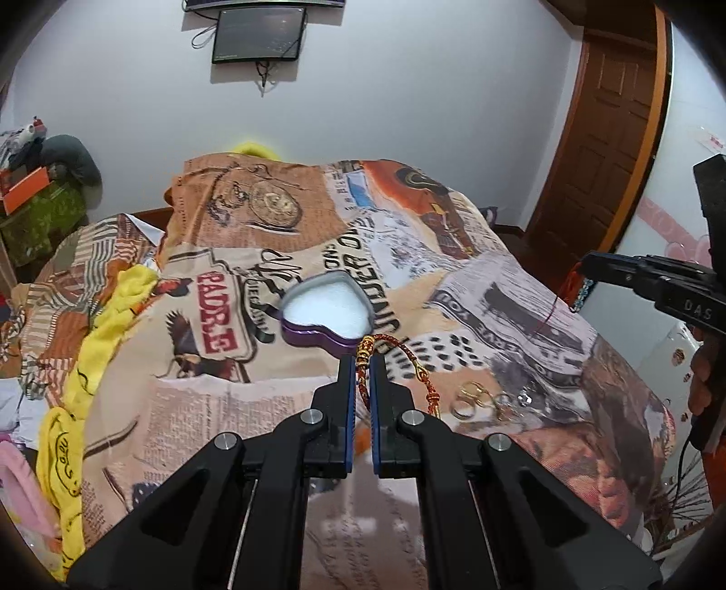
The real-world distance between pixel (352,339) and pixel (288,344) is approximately 73mm.
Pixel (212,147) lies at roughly 1095mm from the camera.
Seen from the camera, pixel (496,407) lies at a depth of 204mm.
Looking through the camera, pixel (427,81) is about 1159mm away.
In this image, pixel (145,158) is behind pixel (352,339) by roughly 699mm.
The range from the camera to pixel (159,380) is 214mm.
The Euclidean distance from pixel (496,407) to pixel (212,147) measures 1485mm.
